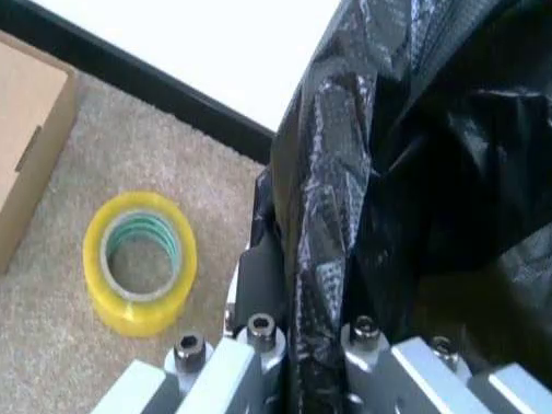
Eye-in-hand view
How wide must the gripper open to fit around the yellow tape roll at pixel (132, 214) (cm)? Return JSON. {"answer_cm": 12.1}
